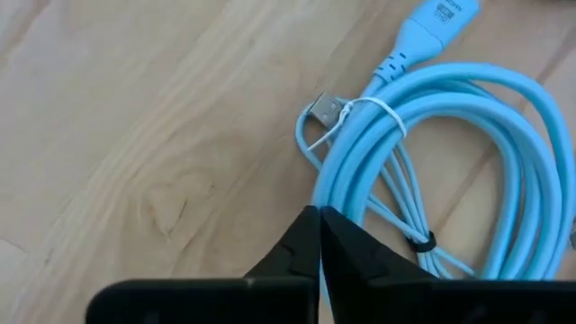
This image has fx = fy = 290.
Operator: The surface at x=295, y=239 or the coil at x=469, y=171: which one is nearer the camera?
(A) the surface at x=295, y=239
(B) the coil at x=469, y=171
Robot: (A) the surface at x=295, y=239
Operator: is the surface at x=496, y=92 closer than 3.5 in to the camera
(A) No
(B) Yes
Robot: (A) No
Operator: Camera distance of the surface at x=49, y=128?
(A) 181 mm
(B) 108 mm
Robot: (B) 108 mm
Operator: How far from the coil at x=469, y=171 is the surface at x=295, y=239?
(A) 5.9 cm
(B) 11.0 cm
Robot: (B) 11.0 cm
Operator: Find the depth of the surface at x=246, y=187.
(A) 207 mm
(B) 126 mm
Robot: (B) 126 mm
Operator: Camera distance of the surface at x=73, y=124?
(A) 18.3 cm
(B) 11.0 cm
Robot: (B) 11.0 cm
